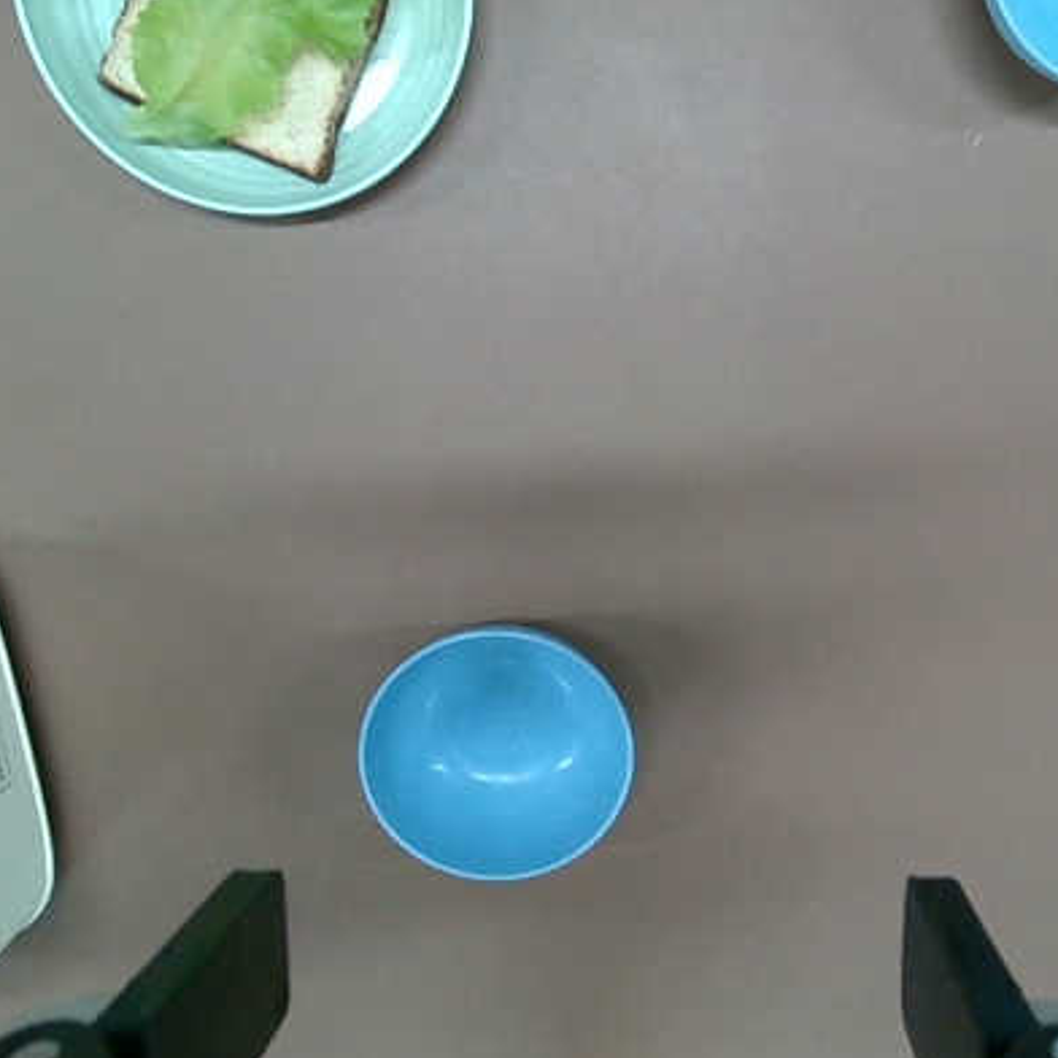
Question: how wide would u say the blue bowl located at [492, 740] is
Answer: About 13.5 cm

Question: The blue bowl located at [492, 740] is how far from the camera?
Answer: About 56.1 cm

